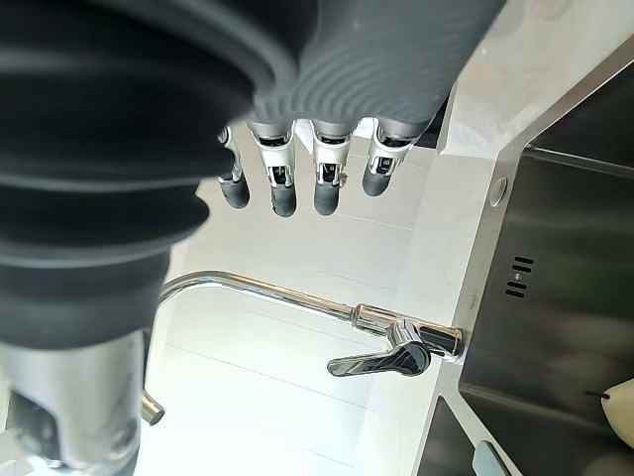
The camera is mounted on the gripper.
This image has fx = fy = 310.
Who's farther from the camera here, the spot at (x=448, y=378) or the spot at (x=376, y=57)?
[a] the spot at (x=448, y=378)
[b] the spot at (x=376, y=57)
[a]
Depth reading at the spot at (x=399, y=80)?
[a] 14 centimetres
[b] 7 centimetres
[b]
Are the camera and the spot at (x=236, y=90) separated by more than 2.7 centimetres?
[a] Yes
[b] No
[a]
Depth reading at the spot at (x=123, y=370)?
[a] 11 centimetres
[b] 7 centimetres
[b]
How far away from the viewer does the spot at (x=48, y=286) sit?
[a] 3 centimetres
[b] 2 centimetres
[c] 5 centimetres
[c]
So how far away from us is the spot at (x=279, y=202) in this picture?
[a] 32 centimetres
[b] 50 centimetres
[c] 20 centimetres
[c]
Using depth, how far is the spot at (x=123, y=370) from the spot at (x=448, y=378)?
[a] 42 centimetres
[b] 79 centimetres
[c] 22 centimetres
[a]
